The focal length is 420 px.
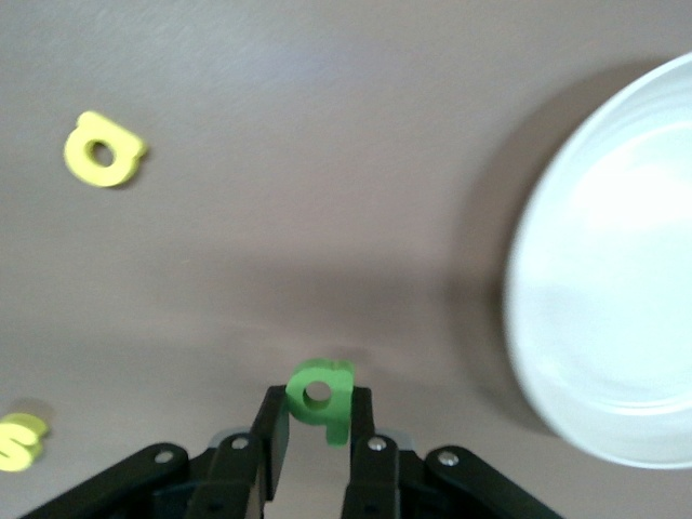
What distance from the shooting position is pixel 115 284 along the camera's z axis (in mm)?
182

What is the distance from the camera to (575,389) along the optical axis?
0.691ft

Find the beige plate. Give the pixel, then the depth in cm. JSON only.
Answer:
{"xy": [607, 270], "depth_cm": 20.4}

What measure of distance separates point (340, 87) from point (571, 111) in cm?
10.6

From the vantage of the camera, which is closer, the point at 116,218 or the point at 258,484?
the point at 258,484

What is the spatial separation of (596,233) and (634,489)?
16.0 centimetres

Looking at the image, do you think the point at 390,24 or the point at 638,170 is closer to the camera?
the point at 390,24

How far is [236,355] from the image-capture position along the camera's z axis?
19.6cm

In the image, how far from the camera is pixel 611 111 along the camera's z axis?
165 mm

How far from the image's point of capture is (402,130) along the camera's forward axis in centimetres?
18.2

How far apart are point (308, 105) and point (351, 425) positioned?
4.99 inches

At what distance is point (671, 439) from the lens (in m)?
0.217

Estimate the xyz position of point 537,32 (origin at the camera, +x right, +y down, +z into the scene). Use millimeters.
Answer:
(82, -99, 180)

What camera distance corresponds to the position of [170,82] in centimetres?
16.8

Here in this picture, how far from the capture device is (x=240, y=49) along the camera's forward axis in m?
0.168

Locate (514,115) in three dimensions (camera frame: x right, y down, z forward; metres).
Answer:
(0.074, -0.065, 0.186)

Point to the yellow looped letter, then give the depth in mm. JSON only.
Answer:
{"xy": [103, 148], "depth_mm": 169}

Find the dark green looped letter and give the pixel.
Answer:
(314, 384)

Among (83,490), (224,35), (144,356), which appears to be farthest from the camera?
(144,356)

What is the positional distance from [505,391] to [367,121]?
0.152 m
